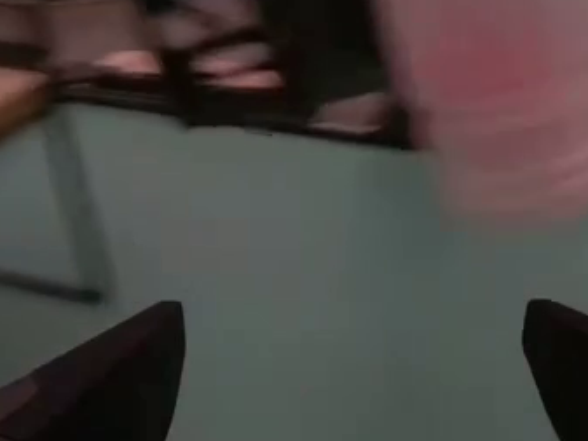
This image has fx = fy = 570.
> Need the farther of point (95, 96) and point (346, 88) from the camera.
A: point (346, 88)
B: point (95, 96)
B
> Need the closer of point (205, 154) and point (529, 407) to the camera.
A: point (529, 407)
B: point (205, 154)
A
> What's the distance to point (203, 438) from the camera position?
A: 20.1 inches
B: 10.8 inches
B
